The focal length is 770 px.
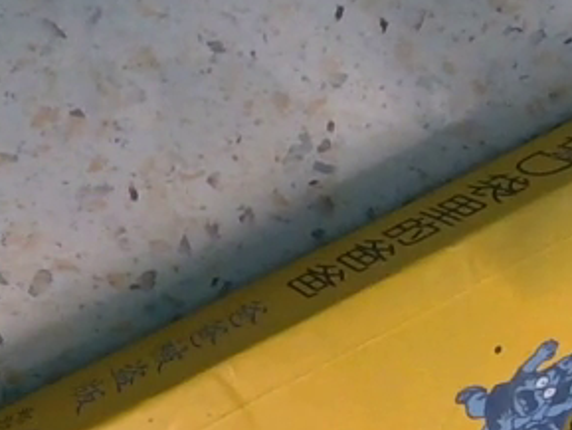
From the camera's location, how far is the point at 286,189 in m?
0.113

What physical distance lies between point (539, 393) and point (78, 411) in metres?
0.071

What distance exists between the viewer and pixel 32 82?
93mm

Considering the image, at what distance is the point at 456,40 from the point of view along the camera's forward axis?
0.115m

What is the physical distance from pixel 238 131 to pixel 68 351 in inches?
1.57

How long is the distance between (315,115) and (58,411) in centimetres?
5.4

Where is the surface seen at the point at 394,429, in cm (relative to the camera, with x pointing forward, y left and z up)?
(11.9, -1.5, -3.1)

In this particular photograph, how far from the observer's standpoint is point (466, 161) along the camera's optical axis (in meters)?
0.123

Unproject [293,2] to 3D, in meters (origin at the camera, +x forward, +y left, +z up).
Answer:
(0.103, -0.001, 0.028)

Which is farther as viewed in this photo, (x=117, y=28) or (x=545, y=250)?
(x=545, y=250)

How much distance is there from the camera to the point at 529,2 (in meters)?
0.117

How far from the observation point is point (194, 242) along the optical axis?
11.1 centimetres

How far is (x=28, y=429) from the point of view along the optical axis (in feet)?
0.336

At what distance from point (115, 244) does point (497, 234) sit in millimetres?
53

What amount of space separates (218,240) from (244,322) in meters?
0.012

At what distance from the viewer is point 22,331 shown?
0.105m

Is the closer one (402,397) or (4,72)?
(4,72)

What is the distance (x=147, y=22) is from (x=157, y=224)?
0.028 meters

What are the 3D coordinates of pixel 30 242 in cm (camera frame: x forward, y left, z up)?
(10.1, 3.4, -0.4)

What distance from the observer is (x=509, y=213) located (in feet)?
0.371
